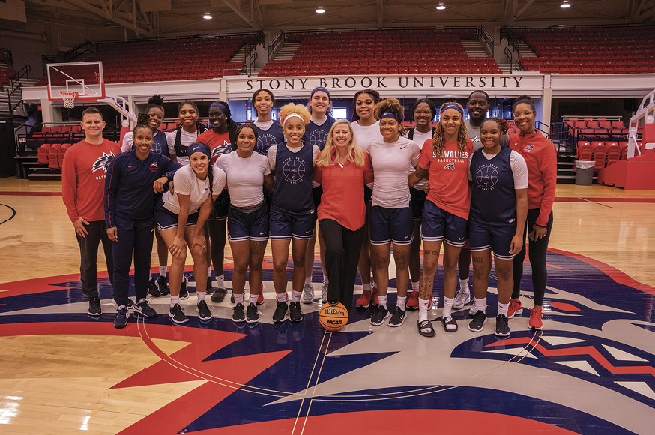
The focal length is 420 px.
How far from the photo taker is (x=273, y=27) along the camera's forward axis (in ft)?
60.8

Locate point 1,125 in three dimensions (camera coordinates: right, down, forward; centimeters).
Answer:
(-1086, -305, 1388)

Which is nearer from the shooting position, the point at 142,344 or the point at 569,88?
the point at 142,344

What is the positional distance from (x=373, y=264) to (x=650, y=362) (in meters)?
1.85

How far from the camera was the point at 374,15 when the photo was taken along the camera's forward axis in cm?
1817

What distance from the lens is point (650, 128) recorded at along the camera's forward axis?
390 inches

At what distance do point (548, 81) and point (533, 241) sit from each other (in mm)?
12597

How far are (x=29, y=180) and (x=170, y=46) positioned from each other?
8.11m

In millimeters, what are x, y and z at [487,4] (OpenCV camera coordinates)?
(6666, -8851, 17375)

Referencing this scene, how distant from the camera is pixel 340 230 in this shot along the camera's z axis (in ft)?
9.77

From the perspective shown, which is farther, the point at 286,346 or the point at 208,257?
the point at 208,257

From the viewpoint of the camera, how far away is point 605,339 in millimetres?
2795

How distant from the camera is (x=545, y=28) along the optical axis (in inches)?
671

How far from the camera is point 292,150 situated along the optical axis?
300 centimetres

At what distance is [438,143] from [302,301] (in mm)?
1711

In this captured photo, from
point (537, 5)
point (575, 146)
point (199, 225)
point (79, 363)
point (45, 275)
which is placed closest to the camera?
point (79, 363)

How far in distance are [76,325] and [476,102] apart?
3.45 metres

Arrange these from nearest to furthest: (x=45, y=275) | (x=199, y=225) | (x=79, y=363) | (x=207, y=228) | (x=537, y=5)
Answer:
(x=79, y=363), (x=199, y=225), (x=207, y=228), (x=45, y=275), (x=537, y=5)

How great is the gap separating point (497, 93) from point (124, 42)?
16.0 m

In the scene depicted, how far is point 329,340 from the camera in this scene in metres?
2.86

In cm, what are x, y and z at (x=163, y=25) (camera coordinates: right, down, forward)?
(-760, -889, 1936)

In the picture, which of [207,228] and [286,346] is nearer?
[286,346]

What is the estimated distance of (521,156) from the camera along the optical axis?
277 centimetres
